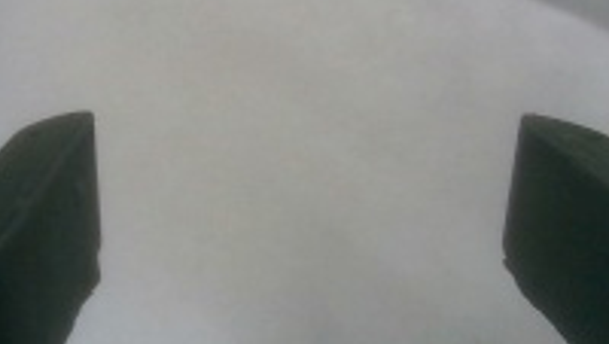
> How far does point column 59, row 56 lie from the point of view of this shot in millimetres?
229 mm
> Find the difference in distance from the camera, point column 345, row 135 versus point column 543, row 181. [millimetres]
104 mm
> What's the straight distance from point column 59, row 56 over to point column 543, row 181 in millimetres?
186 mm
> Do you think point column 266, row 1 or point column 4, row 223 is closer to the camera?
point column 4, row 223
> I need to know: is point column 351, row 199 nearer the camera than point column 379, row 7 is? Answer yes or no.
yes
